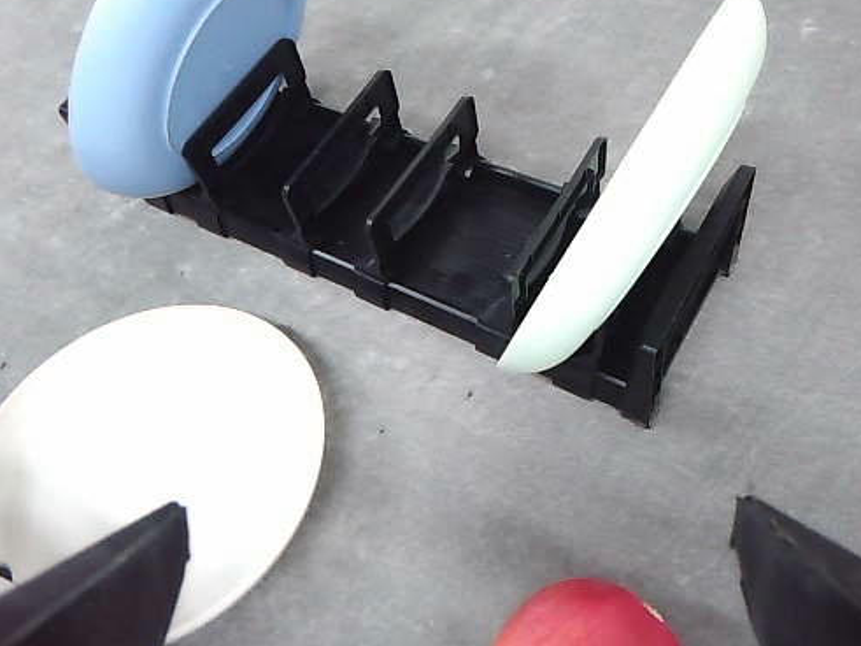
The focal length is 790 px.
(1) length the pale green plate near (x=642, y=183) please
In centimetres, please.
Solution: 17.0 centimetres.
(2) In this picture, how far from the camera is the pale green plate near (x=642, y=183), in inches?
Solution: 11.3 inches.
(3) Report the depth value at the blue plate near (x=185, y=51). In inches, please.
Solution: 16.2 inches.
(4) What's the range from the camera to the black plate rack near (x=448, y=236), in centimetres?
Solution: 49.6 centimetres.
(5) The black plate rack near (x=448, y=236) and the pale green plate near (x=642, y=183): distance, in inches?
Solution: 8.7 inches.
